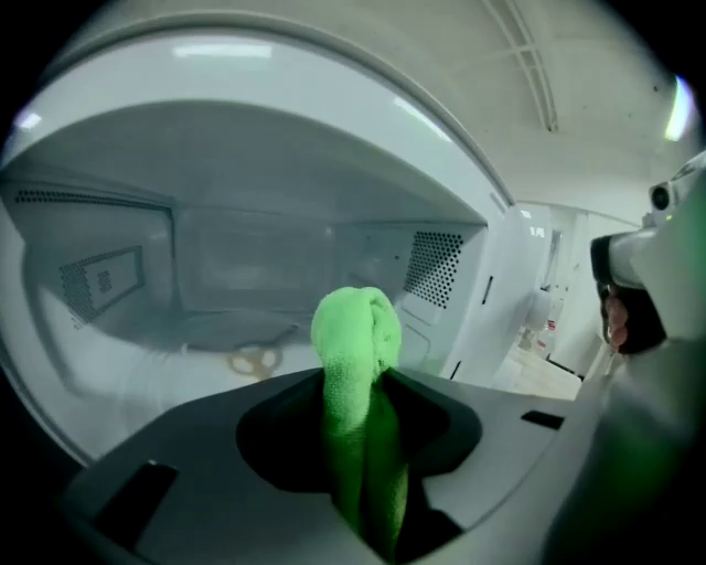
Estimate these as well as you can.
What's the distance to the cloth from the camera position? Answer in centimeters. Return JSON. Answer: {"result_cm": 8.6}
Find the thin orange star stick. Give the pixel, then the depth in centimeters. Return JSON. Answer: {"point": null, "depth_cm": null}
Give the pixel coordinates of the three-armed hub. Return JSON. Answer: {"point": [255, 359]}
